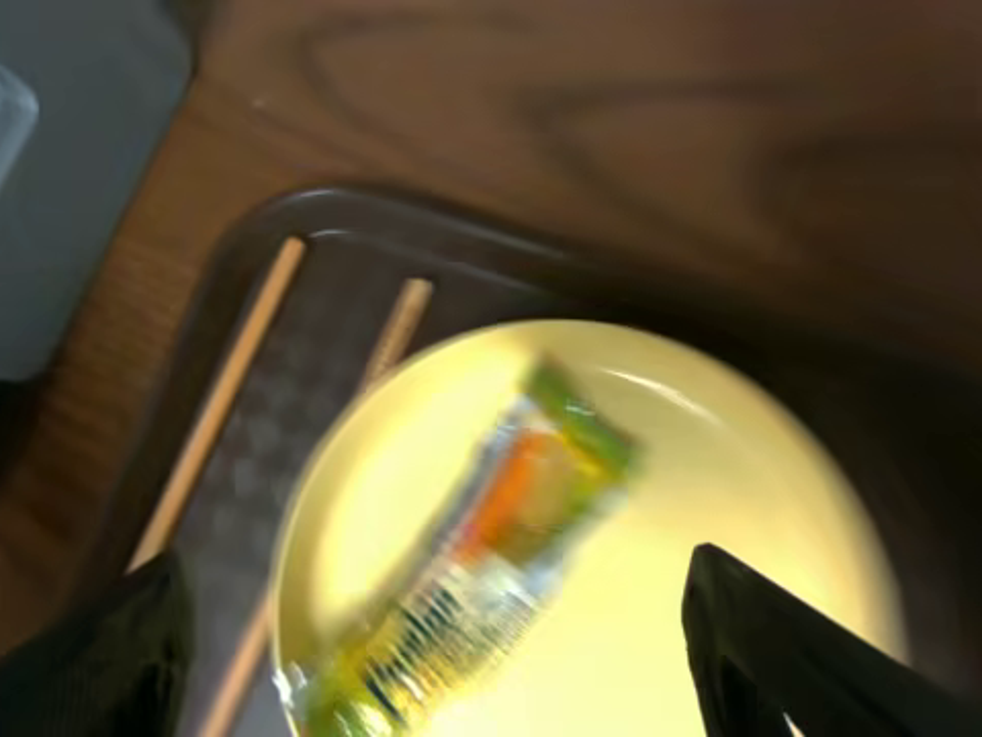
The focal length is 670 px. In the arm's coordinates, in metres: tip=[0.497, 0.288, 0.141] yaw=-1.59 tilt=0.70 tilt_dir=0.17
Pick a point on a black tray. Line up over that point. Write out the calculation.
Black tray: at (956, 478)
Going straight down, the gripper lands at: (491, 570)
Error right in the picture ≈ 0.150 m
Error up in the picture ≈ 0.031 m
Picture right, in the arm's axes = (cos(yaw), sin(yaw)) = (cos(-1.59), sin(-1.59)) = (-0.019, -1.000)
Picture up, in the arm's axes = (-sin(yaw), cos(yaw)) = (1.000, -0.019)
Move = error right × picture right + error up × picture up = 0.150 × (-0.019, -1.000) + 0.031 × (1.000, -0.019) = (0.028, -0.151) m
Goal = tip + move = (0.497, 0.288) + (0.028, -0.151) = (0.525, 0.137) m
Distance to move = √(0.028² + (-0.151)²) = 0.154 m
Lined up before moving (within 0.02 m)? 0.154 ≥ 0.02, so no
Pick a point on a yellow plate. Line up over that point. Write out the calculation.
Yellow plate: at (739, 488)
Going straight down, the gripper lands at: (491, 570)
Error right in the picture ≈ 0.081 m
Error up in the picture ≈ 0.027 m
Picture right, in the arm's axes = (cos(yaw), sin(yaw)) = (cos(-1.59), sin(-1.59)) = (-0.019, -1.000)
Picture up, in the arm's axes = (-sin(yaw), cos(yaw)) = (1.000, -0.019)
Move = error right × picture right + error up × picture up = 0.081 × (-0.019, -1.000) + 0.027 × (1.000, -0.019) = (0.025, -0.082) m
Goal = tip + move = (0.497, 0.288) + (0.025, -0.082) = (0.522, 0.206) m
Distance to move = √(0.025² + (-0.082)²) = 0.086 m
Lined up before moving (within 0.02 m)? 0.086 ≥ 0.02, so no
